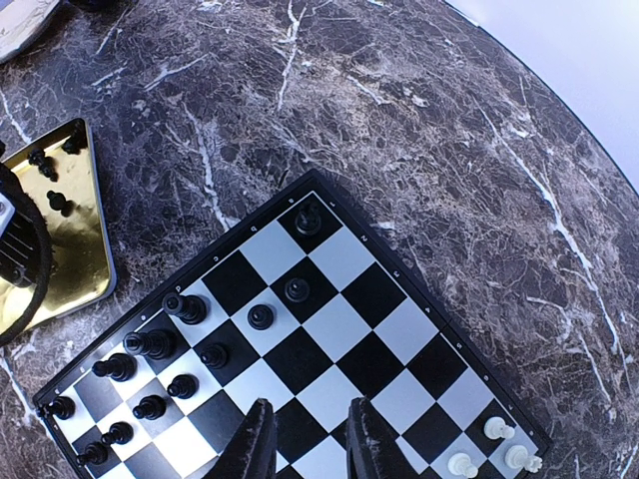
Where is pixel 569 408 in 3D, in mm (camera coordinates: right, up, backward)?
(215, -139, -203)

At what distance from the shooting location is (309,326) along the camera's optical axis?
0.206 meters

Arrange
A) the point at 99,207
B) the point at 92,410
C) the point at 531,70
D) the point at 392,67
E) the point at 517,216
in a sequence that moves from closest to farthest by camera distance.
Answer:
the point at 92,410 < the point at 99,207 < the point at 517,216 < the point at 392,67 < the point at 531,70

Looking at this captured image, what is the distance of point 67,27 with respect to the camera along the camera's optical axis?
1.046 feet

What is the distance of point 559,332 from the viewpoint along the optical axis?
0.222 meters

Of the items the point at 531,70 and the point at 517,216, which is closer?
the point at 517,216

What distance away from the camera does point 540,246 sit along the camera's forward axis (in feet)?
0.801

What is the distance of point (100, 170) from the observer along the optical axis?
253 mm

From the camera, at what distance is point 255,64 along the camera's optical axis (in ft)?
0.950

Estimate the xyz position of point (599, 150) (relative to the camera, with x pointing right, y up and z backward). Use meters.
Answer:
(0.326, 0.101, -0.281)

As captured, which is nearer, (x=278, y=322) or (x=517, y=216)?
(x=278, y=322)

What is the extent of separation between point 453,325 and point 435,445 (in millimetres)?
81

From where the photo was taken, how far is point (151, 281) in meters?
0.227

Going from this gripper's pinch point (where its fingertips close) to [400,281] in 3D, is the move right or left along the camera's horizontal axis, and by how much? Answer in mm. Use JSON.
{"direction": "right", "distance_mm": 58}

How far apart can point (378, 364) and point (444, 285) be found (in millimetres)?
77

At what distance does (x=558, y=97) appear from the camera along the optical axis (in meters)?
0.324

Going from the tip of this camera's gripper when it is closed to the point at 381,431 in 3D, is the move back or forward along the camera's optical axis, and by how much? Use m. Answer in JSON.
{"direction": "back", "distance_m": 0.021}

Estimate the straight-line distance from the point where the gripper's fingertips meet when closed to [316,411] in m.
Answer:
0.109

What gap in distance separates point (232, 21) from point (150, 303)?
0.296m

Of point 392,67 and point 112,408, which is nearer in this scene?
point 112,408

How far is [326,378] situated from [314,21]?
0.336 m

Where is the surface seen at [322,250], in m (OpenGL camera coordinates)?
(0.008, -0.007, -0.221)

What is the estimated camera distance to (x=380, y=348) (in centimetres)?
20.3

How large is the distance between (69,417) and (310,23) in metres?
0.412

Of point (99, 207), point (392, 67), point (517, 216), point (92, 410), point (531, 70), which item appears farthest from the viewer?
point (531, 70)

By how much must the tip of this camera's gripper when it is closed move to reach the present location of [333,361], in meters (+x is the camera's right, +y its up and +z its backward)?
(0.014, -0.022, -0.106)

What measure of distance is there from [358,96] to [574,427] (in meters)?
0.345
